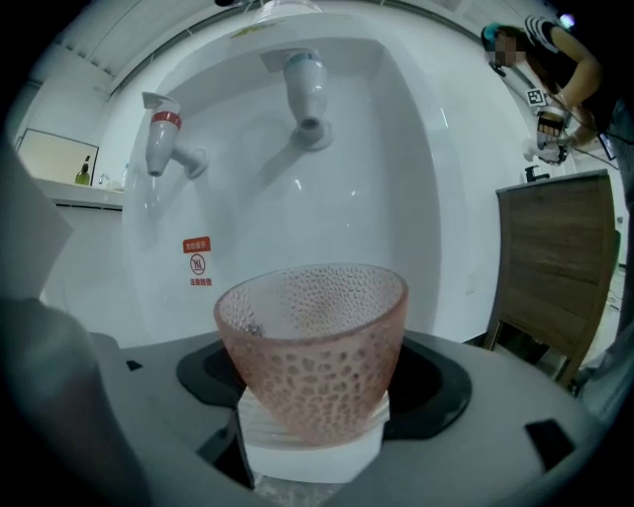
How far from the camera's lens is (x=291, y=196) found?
99 mm

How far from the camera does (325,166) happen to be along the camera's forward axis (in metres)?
0.095

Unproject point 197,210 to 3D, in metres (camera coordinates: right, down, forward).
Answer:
(-0.102, -0.036, 0.104)

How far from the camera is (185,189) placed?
10.3 centimetres

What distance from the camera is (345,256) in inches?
3.87

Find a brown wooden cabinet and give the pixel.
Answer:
[555,266]

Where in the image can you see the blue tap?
(305,91)

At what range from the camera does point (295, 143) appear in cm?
9.6

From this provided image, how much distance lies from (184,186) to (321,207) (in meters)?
0.128

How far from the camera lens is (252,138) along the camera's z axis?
9.8cm

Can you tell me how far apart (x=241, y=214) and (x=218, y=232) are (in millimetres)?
25

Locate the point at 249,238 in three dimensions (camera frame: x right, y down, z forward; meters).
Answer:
(-0.050, -0.011, 0.103)

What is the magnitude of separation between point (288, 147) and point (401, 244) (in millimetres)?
106

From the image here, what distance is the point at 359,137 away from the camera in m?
0.092

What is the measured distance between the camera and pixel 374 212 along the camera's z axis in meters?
0.095

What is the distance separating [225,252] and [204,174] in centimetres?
7.2
